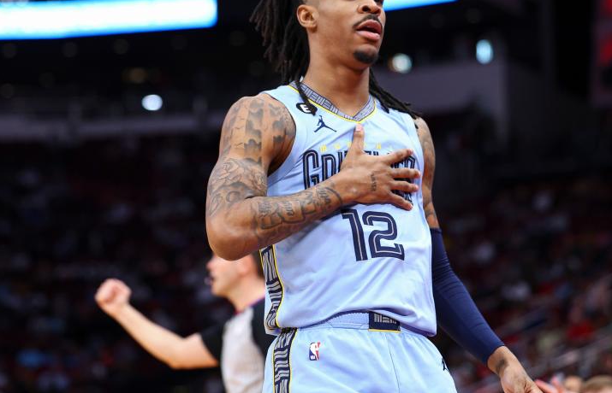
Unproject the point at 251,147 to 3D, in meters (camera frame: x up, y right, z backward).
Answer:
(0.13, -0.15, -3.08)

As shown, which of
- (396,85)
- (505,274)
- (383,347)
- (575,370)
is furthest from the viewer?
(396,85)

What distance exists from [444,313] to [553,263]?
1490 cm

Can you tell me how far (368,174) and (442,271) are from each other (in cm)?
61

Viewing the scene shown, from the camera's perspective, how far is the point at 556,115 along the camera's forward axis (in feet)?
87.3

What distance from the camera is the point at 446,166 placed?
943 inches

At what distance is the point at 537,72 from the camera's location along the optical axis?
1045 inches

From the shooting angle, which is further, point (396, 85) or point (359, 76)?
point (396, 85)

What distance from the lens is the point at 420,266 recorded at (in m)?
3.15

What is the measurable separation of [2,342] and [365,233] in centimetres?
1817

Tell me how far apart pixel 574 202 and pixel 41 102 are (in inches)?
532

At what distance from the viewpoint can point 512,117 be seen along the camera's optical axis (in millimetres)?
25177

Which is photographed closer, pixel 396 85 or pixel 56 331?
pixel 56 331

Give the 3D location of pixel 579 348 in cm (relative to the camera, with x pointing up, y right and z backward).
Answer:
(-187, 335, -1378)

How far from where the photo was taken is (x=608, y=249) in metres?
17.2

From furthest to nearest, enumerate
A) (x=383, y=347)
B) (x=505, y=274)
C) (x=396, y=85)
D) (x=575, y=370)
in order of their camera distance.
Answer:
(x=396, y=85)
(x=505, y=274)
(x=575, y=370)
(x=383, y=347)

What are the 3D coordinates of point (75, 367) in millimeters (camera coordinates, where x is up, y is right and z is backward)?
(-2960, -3970, -19627)

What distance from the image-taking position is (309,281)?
306 cm

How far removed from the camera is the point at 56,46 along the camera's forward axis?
89.6 ft

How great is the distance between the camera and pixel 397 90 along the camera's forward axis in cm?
2643

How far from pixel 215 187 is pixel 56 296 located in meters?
19.6

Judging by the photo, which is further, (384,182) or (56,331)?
(56,331)

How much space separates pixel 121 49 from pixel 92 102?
1.56m
